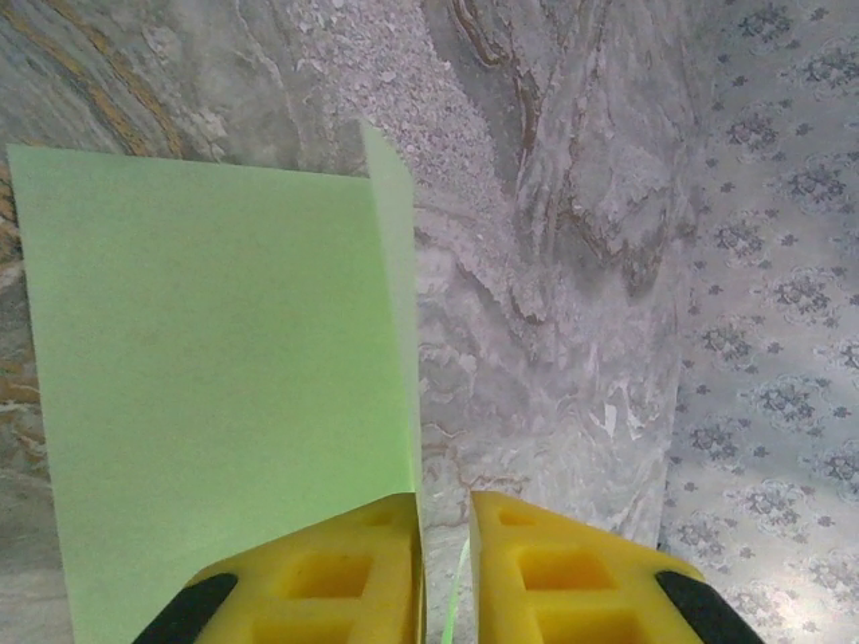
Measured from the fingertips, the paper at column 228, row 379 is 5 cm away.
